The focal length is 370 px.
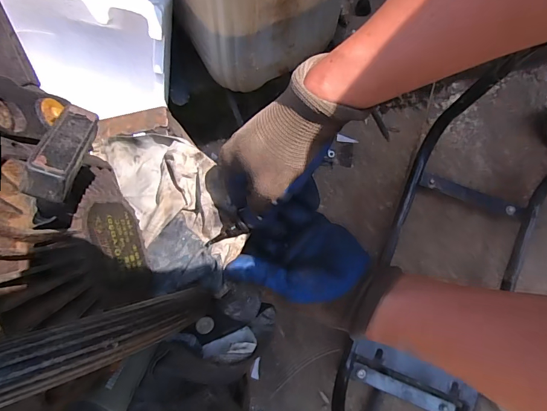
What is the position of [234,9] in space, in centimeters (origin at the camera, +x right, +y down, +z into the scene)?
(-4.8, -24.1, 45.5)

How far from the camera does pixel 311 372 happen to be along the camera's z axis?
69.4 cm

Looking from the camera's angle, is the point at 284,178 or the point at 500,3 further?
the point at 284,178

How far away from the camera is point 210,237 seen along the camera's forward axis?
0.343 metres

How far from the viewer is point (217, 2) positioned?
0.447 m

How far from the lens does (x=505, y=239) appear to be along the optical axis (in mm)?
706

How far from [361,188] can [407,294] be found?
1.589 feet

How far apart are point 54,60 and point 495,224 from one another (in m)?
0.834

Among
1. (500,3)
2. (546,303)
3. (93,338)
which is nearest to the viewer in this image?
(93,338)

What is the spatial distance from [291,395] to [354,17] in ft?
2.340

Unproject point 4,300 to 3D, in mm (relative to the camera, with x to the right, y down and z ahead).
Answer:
(-151, 53, 207)

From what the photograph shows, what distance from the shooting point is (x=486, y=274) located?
69.0cm

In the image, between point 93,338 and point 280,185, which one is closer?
point 93,338

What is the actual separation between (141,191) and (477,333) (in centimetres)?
30.0

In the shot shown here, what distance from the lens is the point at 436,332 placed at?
0.258m

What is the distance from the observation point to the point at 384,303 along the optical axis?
0.292 m

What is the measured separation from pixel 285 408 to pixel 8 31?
697mm

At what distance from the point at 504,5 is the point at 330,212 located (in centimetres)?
56.9

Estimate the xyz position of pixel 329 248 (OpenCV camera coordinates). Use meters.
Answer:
(0.051, 0.039, 0.337)

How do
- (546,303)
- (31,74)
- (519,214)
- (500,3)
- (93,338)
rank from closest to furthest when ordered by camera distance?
(93,338) < (500,3) < (546,303) < (31,74) < (519,214)

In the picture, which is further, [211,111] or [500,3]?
[211,111]

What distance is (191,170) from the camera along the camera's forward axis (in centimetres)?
34.7

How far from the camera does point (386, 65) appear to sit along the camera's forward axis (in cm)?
22.3
